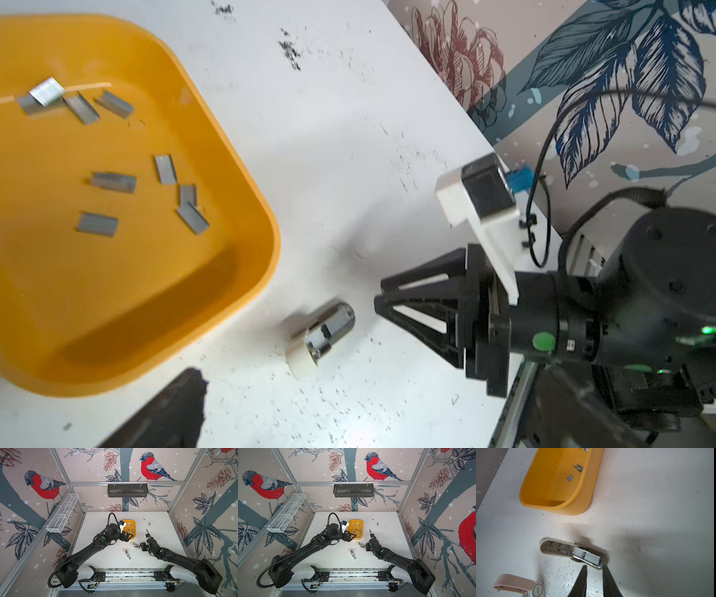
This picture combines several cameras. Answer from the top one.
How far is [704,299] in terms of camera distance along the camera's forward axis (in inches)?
6.11

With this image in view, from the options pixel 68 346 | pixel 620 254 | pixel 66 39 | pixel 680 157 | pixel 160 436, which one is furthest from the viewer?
pixel 680 157

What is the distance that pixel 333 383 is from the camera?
1.041 ft

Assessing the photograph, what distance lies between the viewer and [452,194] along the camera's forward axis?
22.5cm

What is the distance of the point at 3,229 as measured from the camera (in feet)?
0.785

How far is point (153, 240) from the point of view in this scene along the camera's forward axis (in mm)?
284

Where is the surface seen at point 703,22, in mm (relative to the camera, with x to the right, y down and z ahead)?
(446, -241, 398)

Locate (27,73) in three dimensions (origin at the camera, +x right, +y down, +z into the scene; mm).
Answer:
(-256, -110, 263)

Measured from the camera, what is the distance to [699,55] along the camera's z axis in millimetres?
416

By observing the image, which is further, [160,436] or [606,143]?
[606,143]

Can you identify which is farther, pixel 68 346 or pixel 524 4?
pixel 524 4

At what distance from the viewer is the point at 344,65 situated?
490mm

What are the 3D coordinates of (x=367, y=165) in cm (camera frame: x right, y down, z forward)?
(1.4, -7.3, 43.8)

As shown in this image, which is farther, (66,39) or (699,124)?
(699,124)

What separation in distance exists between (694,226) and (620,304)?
52 millimetres

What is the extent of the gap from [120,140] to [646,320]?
1.290 ft

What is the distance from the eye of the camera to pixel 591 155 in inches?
22.25

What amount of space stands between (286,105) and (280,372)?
275 millimetres

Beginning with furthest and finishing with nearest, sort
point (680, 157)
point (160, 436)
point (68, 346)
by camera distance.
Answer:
point (680, 157) → point (68, 346) → point (160, 436)

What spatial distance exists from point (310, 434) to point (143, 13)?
42.6cm

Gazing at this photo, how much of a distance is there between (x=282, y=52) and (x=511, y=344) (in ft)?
1.339

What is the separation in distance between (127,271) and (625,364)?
356mm

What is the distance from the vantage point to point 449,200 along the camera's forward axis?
0.227m
